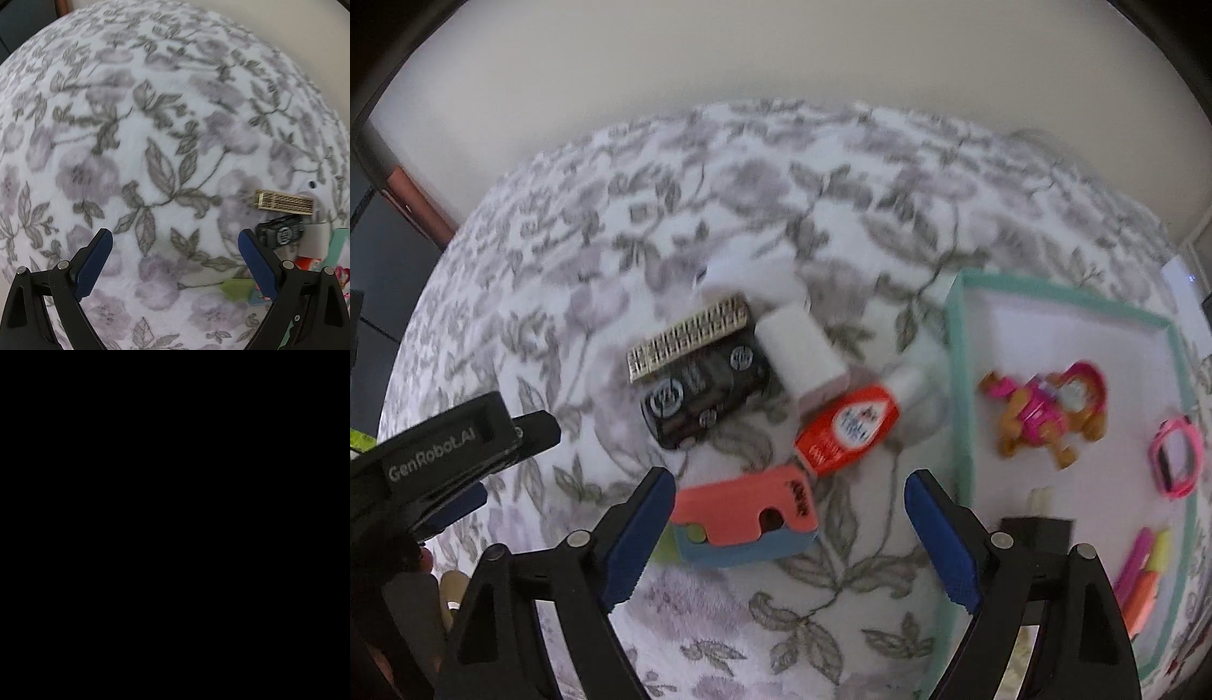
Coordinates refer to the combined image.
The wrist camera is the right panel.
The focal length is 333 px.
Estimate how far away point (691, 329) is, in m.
0.177
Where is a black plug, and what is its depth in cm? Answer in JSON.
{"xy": [1034, 533], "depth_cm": 10.2}
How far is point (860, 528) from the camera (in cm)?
15.1
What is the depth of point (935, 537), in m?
0.084
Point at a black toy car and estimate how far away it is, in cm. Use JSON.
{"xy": [706, 393], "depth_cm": 15.8}
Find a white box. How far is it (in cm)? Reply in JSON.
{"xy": [803, 350], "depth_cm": 14.3}
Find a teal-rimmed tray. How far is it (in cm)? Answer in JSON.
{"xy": [955, 378], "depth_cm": 16.3}
